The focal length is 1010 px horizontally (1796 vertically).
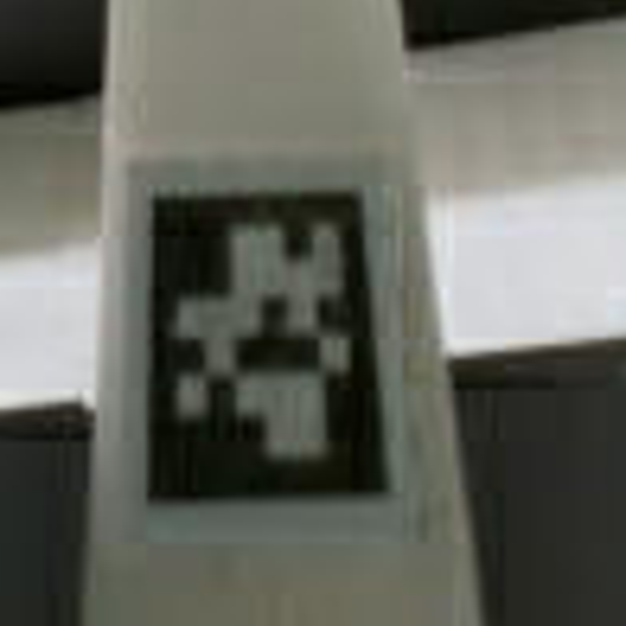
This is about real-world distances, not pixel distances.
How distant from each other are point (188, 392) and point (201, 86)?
0.019 m

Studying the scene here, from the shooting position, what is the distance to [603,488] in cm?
25.0

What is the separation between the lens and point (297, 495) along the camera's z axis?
0.076 m

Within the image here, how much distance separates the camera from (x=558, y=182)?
0.184 m

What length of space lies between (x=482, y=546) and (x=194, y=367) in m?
0.184

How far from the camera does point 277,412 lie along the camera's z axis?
3.09 inches

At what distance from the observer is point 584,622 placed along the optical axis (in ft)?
0.870

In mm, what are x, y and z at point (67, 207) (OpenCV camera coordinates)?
(-47, -11, 190)

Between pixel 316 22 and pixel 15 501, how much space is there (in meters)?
0.171

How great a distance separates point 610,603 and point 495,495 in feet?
0.124

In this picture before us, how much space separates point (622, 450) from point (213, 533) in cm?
18.9

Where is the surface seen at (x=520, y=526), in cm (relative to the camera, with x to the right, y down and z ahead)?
(5.0, 2.9, 25.3)

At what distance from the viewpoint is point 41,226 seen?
0.613ft

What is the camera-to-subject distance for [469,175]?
0.610ft

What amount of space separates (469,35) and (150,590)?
0.474 feet

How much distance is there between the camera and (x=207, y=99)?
0.089 meters

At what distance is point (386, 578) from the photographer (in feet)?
0.246

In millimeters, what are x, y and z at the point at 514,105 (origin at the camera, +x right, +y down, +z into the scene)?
(38, -22, 195)
